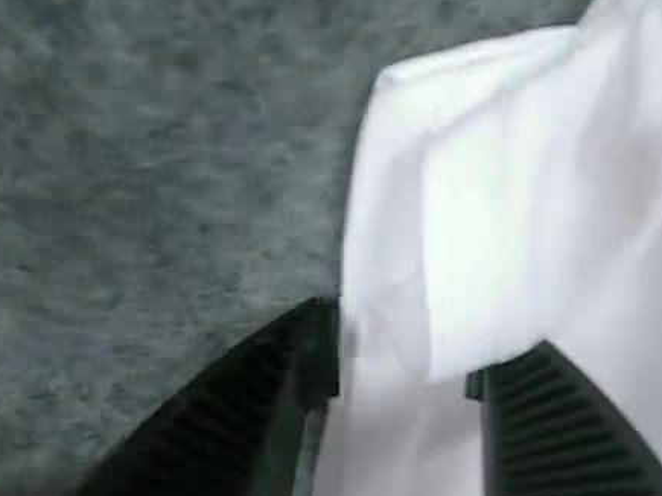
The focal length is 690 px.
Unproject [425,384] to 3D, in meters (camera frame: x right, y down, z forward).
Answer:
(0.017, 0.024, 0.122)

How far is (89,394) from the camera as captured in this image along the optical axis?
0.449ft

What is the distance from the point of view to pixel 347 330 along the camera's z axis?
0.121 m

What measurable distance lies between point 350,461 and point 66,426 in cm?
5.6

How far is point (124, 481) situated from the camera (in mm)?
91

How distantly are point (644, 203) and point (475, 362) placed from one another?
0.037 metres

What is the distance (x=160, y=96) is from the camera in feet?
0.345

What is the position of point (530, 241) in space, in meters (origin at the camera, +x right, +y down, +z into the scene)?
(0.031, -0.001, 0.106)

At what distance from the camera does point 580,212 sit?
0.104 m

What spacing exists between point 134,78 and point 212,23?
0.049ft

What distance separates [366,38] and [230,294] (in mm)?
50

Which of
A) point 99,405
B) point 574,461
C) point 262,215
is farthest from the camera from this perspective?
point 99,405

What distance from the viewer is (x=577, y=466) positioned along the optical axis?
0.292 feet

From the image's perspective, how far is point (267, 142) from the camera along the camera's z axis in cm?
10.7

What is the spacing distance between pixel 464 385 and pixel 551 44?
0.194 feet

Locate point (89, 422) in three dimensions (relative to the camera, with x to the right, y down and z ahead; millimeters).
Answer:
(-47, 34, 140)

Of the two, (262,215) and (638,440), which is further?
(262,215)

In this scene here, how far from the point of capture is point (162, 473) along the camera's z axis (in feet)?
0.301

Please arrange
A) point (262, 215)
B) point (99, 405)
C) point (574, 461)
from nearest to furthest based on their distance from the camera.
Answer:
1. point (574, 461)
2. point (262, 215)
3. point (99, 405)

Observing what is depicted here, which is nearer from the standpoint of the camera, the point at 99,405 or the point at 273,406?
the point at 273,406

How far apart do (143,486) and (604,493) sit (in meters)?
0.057

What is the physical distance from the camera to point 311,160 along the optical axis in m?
0.108
